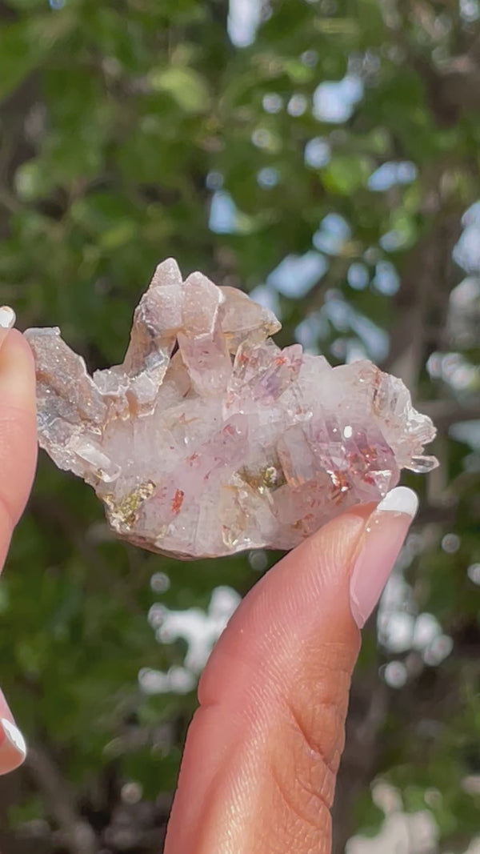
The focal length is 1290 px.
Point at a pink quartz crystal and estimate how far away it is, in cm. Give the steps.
Pixel: (220, 426)
Edges: (39, 395), (432, 460)
Size in pixels = sqrt((432 - 39)^2 + (460 - 395)^2) = 398 px
Actual size: about 4.8 cm
Depth = focal length * actual size / size in pixels = 1290 * 4.8 / 398 = 15.6 cm
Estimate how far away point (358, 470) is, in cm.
15.5
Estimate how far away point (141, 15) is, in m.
0.20
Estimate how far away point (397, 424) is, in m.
0.16
